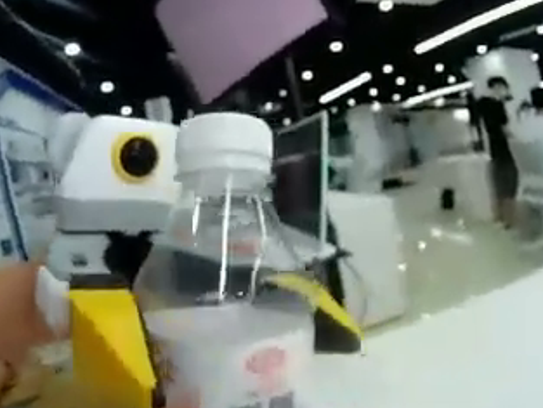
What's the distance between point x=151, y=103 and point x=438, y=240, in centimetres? About 391 centimetres.
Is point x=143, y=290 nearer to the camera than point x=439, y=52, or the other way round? Point x=143, y=290.
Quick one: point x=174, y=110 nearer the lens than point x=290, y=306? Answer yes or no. No.
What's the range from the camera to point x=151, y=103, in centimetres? About 467 centimetres.
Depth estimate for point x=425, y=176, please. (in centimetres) About 487 centimetres.
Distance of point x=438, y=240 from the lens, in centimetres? About 367 centimetres.
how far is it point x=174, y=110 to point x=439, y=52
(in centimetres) About 388 centimetres.
